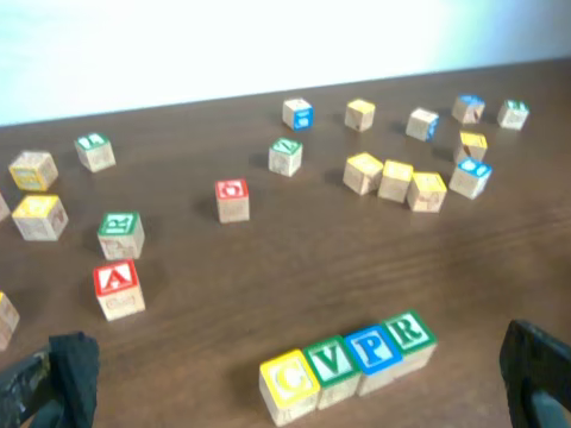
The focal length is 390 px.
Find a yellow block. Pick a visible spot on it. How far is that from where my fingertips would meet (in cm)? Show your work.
Where the fingertips would meet: at (283, 351), depth ≈ 9.5 cm
Yellow block: at (284, 370), depth ≈ 24.7 cm
Forward = object depth - fingertip depth = 24.7 - 9.5 = 15.2 cm
Right of the fingertips ≈ -0.1 cm
Down from the fingertips ≈ 6.6 cm
Distance = √(forward² + right² + down²) = √(15.2² + (-0.1)² + 6.6²) = 16.6 cm
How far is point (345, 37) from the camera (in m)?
0.64
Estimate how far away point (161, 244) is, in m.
0.37
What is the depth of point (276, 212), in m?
0.41
